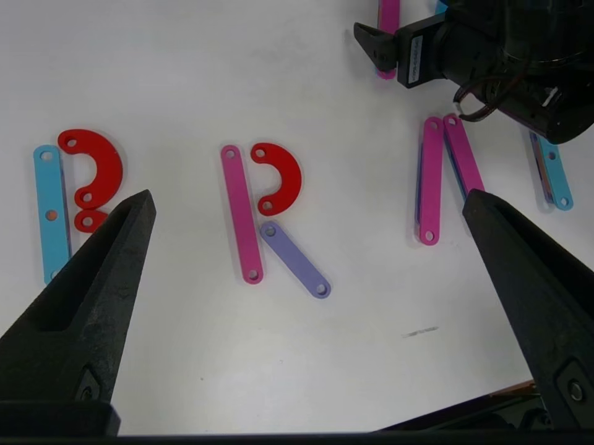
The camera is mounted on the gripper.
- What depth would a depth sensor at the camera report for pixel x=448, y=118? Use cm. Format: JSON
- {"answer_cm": 41.7}
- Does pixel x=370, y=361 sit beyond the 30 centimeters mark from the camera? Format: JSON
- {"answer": true}
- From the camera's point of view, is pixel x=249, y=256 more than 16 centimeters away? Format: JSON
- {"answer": true}
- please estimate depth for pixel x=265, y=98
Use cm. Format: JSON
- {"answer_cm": 38.6}
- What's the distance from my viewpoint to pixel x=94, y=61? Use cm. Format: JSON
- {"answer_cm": 35.8}
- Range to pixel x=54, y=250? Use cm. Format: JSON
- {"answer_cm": 31.9}
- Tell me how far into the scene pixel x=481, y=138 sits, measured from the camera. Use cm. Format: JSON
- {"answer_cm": 42.9}
